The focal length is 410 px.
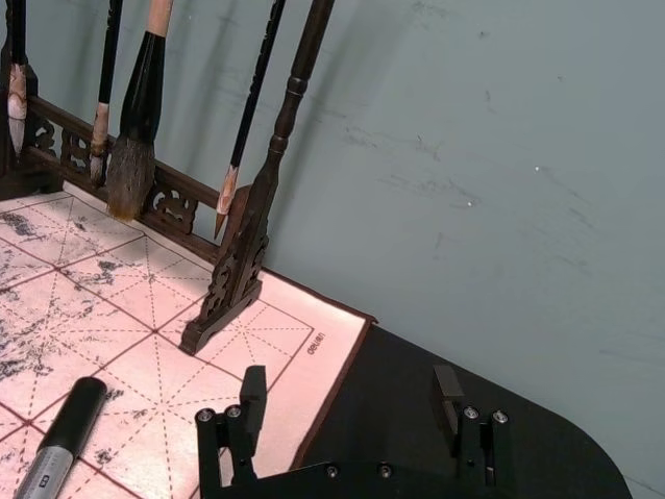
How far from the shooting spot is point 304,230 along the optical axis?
1.401 feet

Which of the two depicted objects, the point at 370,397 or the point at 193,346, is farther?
the point at 370,397

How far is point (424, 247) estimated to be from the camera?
39.9 cm

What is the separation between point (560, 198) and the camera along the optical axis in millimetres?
352

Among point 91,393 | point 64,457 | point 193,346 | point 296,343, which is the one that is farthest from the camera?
point 296,343

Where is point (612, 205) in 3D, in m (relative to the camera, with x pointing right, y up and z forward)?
(0.234, 0.037, 0.342)

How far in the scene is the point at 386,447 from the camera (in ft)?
0.961

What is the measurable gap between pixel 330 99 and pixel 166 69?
176 millimetres

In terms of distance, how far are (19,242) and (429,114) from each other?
0.370 m

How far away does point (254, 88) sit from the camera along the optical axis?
26.3cm

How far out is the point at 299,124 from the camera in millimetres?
396

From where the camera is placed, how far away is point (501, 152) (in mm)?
353

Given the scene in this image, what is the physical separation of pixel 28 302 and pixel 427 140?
0.343 metres

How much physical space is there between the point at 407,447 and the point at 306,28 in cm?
29.3

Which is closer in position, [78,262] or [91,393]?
[91,393]

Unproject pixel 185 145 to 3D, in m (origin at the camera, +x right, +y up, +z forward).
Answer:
(-0.157, 0.111, 0.435)

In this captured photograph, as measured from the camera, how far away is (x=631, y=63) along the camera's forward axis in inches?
12.18

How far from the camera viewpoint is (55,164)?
1.181ft

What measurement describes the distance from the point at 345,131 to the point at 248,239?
0.490 feet

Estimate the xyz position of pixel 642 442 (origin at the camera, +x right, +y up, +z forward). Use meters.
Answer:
(0.303, -0.189, 0.401)

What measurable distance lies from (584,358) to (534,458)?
0.387 feet

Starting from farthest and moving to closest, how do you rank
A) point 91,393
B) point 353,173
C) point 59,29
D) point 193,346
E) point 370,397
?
point 59,29 → point 353,173 → point 370,397 → point 193,346 → point 91,393

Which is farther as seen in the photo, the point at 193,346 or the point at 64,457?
the point at 193,346
